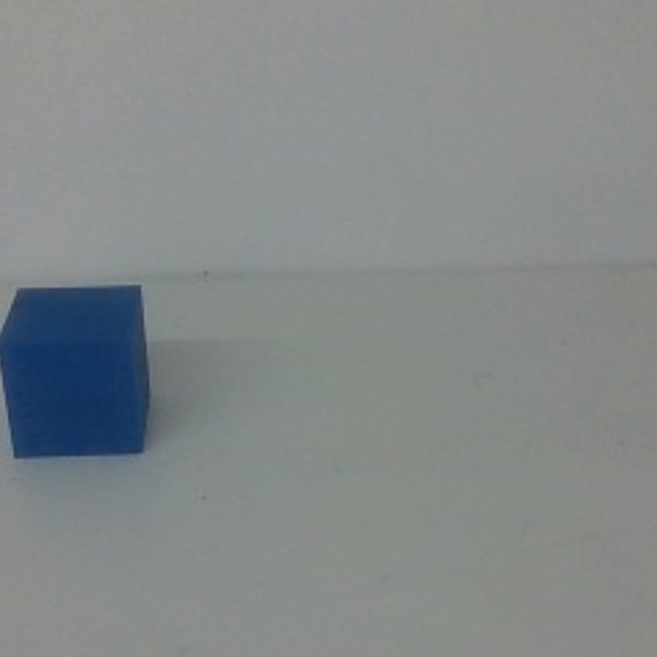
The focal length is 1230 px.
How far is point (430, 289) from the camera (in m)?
0.632
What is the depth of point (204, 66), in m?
0.603
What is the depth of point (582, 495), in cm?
45.7
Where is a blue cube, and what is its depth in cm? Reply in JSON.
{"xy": [80, 370], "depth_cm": 47.2}
